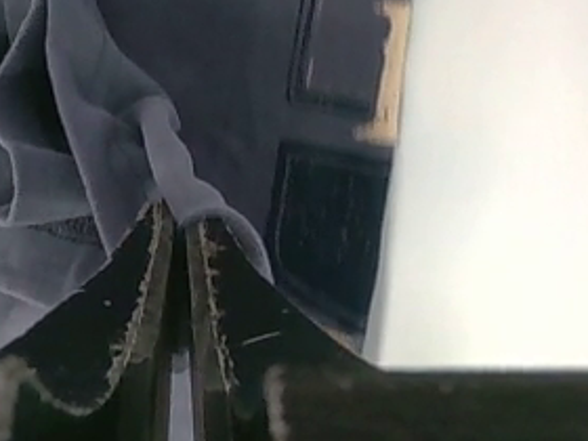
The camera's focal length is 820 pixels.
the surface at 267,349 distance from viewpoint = 0.084m
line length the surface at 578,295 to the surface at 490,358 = 0.032m
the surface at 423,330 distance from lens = 0.267m
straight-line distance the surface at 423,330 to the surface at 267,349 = 0.189m
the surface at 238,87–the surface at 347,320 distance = 0.079m
